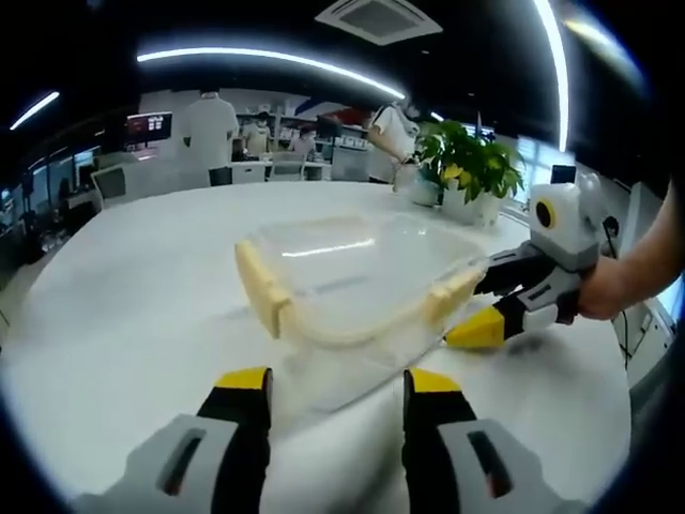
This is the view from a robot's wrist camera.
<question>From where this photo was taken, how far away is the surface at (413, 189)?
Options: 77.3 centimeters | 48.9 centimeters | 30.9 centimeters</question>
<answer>77.3 centimeters</answer>
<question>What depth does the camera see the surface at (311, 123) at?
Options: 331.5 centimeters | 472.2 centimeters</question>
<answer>472.2 centimeters</answer>
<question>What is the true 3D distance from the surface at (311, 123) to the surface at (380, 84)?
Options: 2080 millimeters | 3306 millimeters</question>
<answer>2080 millimeters</answer>
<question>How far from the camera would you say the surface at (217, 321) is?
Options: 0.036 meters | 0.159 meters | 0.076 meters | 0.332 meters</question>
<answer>0.159 meters</answer>
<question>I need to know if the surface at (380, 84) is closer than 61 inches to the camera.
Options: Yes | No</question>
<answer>No</answer>
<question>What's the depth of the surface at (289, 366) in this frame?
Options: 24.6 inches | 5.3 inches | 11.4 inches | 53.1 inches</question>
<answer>5.3 inches</answer>
